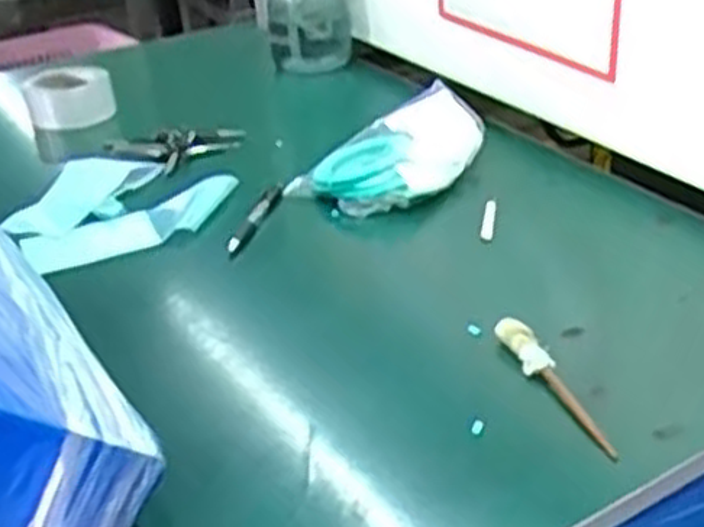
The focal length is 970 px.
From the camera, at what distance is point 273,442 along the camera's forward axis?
2.250 ft

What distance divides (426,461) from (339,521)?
8.2 centimetres

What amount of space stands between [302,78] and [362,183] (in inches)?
17.81

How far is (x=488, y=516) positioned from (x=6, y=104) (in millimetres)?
1429

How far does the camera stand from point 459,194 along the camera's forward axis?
994 millimetres

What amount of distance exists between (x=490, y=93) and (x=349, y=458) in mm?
822

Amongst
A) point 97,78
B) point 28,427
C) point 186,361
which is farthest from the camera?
point 97,78

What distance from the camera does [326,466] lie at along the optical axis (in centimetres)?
66.0

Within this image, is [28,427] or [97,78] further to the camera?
[97,78]

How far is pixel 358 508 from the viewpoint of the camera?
626 mm

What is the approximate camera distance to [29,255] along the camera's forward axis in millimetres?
965

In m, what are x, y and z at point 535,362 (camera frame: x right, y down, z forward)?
(0.139, 0.075, 0.725)

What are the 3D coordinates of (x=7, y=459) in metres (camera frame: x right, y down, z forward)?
(-0.192, 0.110, 0.563)

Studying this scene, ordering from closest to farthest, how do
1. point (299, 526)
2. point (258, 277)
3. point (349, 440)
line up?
point (299, 526) < point (349, 440) < point (258, 277)

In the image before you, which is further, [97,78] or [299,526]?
[97,78]

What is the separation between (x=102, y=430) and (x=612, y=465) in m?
0.325

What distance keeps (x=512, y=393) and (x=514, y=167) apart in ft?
1.211

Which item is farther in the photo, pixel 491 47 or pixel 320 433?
pixel 491 47

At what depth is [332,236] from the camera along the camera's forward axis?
982mm

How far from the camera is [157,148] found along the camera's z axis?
1.181m

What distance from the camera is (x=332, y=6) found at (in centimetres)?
142.1

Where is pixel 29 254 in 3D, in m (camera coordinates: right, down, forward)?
(-0.306, -0.008, 0.965)

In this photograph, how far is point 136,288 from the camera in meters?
0.912
